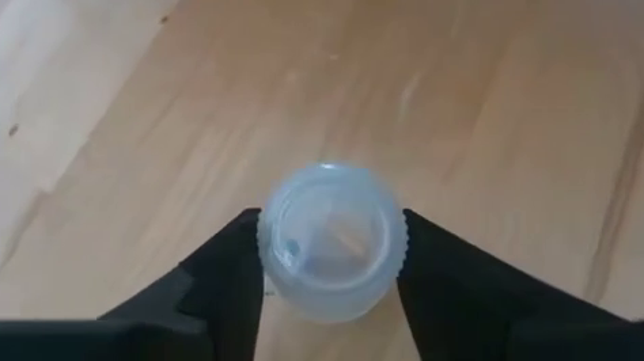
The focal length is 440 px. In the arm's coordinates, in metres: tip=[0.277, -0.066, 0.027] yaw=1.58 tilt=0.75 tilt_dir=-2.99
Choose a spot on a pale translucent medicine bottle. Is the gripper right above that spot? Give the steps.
Pale translucent medicine bottle: pixel (332, 240)
Spot straight below the gripper: (325, 233)
Offset right in the picture ≈ 0.002 m
Offset up in the picture ≈ -0.005 m
Picture right, in the arm's axes = (cos(yaw), sin(yaw)) = (cos(1.58), sin(1.58)) = (-0.009, 1.000)
Picture up, in the arm's axes = (-sin(yaw), cos(yaw)) = (-1.000, -0.009)
Move = offset right × picture right + offset up × picture up = 0.002 × (-0.009, 1.000) + (-0.005) × (-1.000, -0.009) = (0.005, 0.002) m
New position = tip + move = (0.277, -0.066) + (0.005, 0.002) = (0.282, -0.064) m
Distance to move = √(0.005² + 0.002²) = 0.005 m
Lined up (within 0.02 m)? 0.005 < 0.02, so yes
